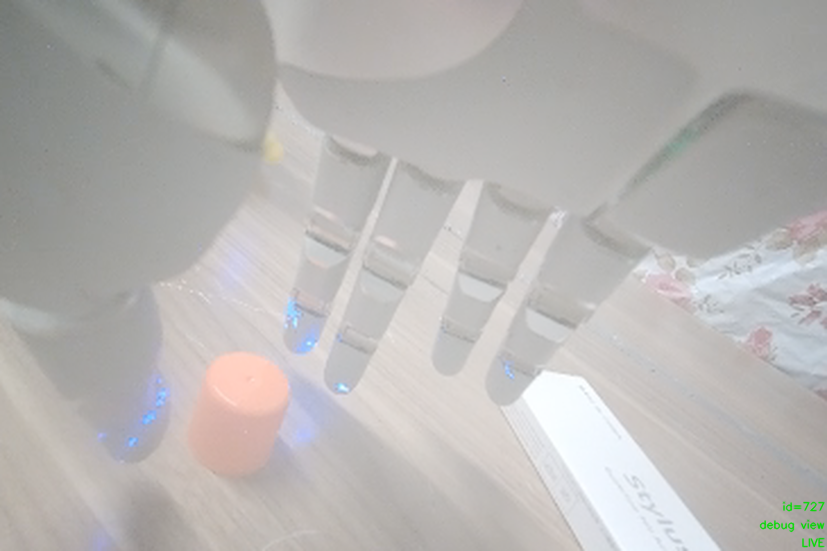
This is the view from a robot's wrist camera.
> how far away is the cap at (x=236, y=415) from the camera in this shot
14.2 centimeters.
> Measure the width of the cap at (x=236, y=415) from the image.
My estimate is 2.5 centimeters.
